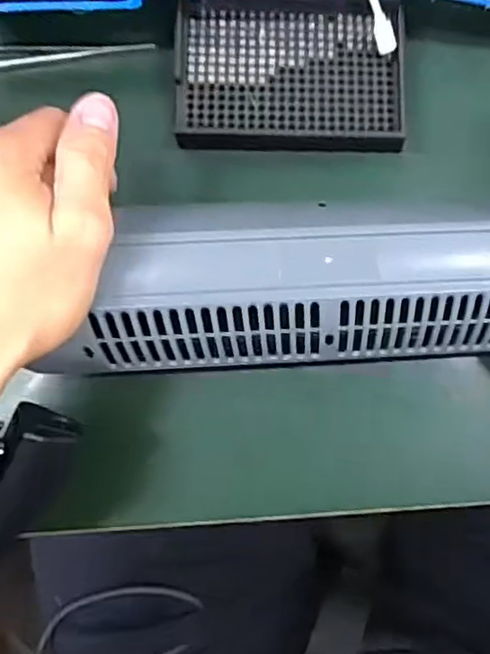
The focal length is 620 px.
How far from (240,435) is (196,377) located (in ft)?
0.151

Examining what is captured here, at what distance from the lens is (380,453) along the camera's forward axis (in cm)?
38.8

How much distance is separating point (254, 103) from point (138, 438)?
20.5 cm

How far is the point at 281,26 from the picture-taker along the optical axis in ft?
1.214

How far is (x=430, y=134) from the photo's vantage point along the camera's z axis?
14.58 inches

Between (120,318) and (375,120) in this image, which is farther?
(375,120)

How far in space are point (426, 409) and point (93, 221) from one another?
229 mm

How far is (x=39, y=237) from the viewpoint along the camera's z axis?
25.9 centimetres

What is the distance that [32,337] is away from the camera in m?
0.272

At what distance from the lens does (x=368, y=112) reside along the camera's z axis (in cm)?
35.7

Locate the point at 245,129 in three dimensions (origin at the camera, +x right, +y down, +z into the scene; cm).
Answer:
(0.2, -11.8, 36.6)

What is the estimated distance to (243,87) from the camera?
1.205 ft

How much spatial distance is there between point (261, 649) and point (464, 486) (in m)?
0.201

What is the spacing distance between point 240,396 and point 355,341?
9.5 centimetres

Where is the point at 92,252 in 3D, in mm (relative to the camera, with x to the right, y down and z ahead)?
(-61, -32, 270)

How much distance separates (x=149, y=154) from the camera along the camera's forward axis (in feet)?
1.276

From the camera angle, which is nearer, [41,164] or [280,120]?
[41,164]

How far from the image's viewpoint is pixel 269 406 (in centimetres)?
38.5

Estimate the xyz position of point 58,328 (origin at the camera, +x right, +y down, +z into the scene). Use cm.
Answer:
(-7.5, -0.1, 27.8)

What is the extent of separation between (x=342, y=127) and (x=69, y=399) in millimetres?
224
